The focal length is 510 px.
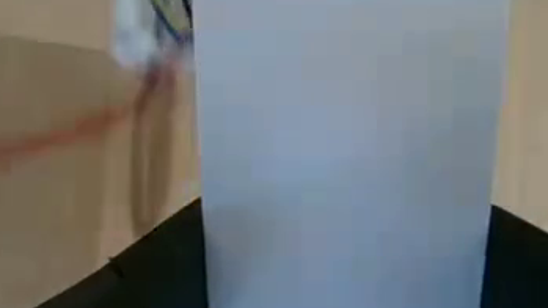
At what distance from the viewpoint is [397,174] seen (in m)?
0.087

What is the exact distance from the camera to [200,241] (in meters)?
0.085

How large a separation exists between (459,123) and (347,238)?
0.028 m

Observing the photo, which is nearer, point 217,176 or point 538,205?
point 217,176

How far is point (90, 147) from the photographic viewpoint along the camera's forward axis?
20.7 cm

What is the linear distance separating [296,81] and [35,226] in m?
0.155

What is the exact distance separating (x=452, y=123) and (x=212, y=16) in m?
0.044

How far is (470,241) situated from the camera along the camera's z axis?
0.290 feet

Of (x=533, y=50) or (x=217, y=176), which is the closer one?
(x=217, y=176)

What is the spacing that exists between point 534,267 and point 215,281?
0.051 metres

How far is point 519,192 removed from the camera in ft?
0.959

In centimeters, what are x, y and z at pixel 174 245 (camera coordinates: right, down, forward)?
(-1.5, 1.4, 8.0)

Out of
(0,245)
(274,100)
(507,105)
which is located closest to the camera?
(274,100)

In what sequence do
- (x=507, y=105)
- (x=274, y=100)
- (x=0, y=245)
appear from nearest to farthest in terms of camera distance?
(x=274, y=100), (x=0, y=245), (x=507, y=105)

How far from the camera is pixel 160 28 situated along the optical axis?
0.215 m

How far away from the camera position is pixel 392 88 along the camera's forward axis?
0.084 metres

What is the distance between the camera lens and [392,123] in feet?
0.280

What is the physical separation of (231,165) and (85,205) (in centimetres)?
13.8

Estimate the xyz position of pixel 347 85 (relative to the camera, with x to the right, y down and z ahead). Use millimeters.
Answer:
(12, -11, 85)

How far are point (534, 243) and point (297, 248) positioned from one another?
0.039 meters

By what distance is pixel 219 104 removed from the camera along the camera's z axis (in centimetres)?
8.6

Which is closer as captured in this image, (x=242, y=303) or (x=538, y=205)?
(x=242, y=303)

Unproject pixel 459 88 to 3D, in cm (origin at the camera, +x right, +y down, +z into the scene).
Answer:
(3.1, -1.1, 8.4)
